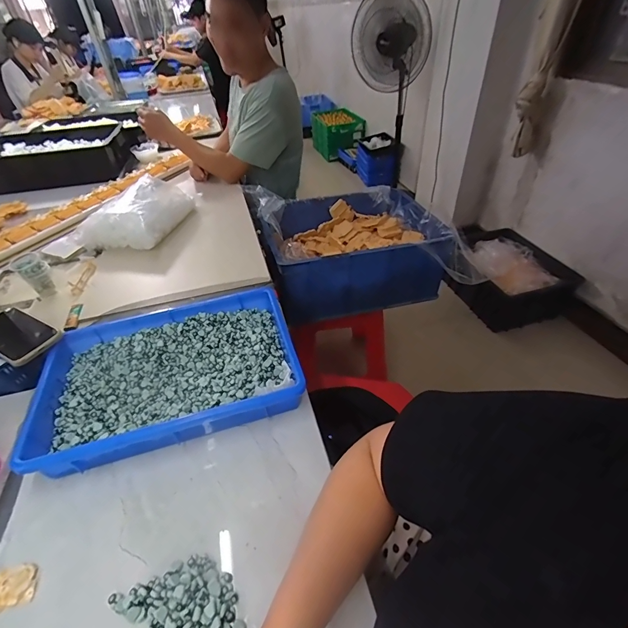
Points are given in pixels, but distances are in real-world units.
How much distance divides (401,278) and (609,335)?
44.86 inches

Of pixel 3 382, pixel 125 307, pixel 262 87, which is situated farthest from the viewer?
pixel 262 87

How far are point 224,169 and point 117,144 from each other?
51.0cm

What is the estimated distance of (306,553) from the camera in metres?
0.32

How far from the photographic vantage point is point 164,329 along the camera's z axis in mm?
610

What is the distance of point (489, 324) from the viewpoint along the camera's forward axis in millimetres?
1817

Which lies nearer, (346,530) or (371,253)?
(346,530)

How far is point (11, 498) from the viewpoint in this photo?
45.4 centimetres

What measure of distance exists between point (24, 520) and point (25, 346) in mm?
631

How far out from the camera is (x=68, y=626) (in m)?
0.35

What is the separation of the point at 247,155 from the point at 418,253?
67.5cm

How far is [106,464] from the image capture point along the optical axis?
0.47 meters

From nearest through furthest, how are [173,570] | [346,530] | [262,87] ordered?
[346,530]
[173,570]
[262,87]

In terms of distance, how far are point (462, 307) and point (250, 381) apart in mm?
1567

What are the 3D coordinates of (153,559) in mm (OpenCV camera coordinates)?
(-181, 277, 396)

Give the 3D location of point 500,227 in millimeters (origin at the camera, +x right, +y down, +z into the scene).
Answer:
(1134, -529, 2132)

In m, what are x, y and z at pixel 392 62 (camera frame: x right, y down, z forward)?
(0.502, -1.604, 2.231)

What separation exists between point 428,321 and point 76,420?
1.58 metres

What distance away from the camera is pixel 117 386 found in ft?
1.80

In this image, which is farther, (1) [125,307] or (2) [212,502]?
(1) [125,307]

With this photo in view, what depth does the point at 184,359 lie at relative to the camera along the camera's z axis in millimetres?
590

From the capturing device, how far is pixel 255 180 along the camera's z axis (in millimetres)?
1428

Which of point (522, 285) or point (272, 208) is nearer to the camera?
point (272, 208)
